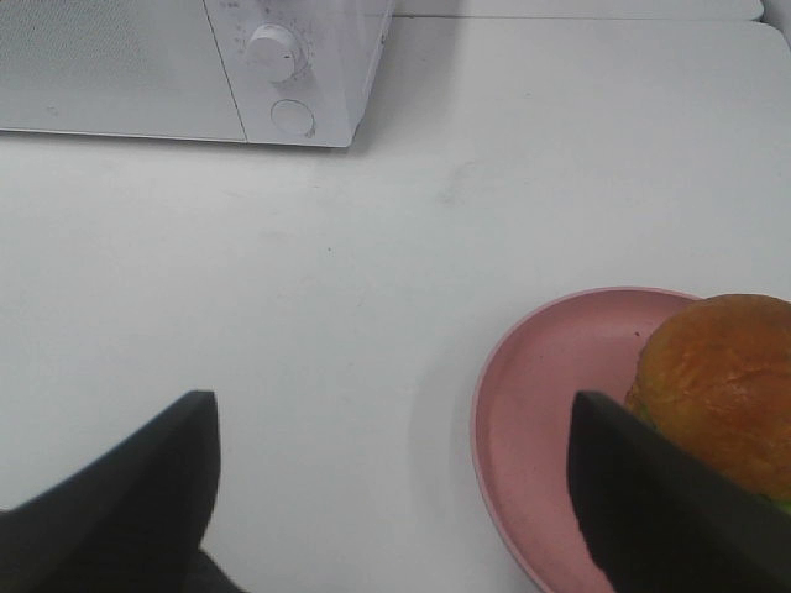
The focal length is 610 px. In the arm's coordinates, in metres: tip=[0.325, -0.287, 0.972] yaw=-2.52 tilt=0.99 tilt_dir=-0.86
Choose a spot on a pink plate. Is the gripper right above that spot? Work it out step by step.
Pink plate: pixel (544, 394)
Going straight down, the gripper lands: below the picture
Gap right in the picture ≈ 0.066 m
Gap up in the picture ≈ 0.110 m
Picture right, in the arm's axes = (cos(yaw), sin(yaw)) = (cos(-2.52), sin(-2.52)) = (-0.813, -0.582)
Picture up, in the arm's axes = (-sin(yaw), cos(yaw)) = (0.582, -0.813)
Move = gap right * picture right + gap up * picture up = 0.066 * (-0.813, -0.582) + 0.110 * (0.582, -0.813) = (0.010, -0.128) m
Goal = tip + move = (0.325, -0.287) + (0.010, -0.128) = (0.335, -0.415) m
Distance to move = sqrt(0.010^2 + (-0.128)^2) = 0.128 m
Lined up (within 0.02 m)? 0.128 >= 0.02, so no
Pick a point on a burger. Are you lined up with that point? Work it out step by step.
Burger: pixel (723, 389)
Going straight down, the gripper lands: below the picture
Gap right in the picture ≈ 0.131 m
Gap up in the picture ≈ 0.073 m
Picture right, in the arm's axes = (cos(yaw), sin(yaw)) = (cos(-2.52), sin(-2.52)) = (-0.813, -0.582)
Picture up, in the arm's axes = (-sin(yaw), cos(yaw)) = (0.582, -0.813)
Move = gap right * picture right + gap up * picture up = 0.131 * (-0.813, -0.582) + 0.073 * (0.582, -0.813) = (-0.064, -0.136) m
Goal = tip + move = (0.325, -0.287) + (-0.064, -0.136) = (0.261, -0.423) m
Distance to move = sqrt((-0.064)^2 + (-0.136)^2) = 0.150 m
Lined up (within 0.02 m)? 0.150 >= 0.02, so no
